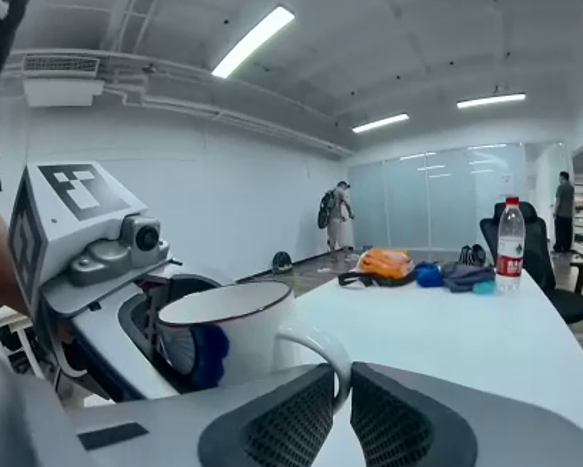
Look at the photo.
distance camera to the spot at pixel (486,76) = 2.7 meters
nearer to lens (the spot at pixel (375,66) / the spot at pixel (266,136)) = the spot at pixel (375,66)
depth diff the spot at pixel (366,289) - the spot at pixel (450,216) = -3.4 meters
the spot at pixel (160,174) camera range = 3.2 meters
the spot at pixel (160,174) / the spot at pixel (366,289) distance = 3.5 meters
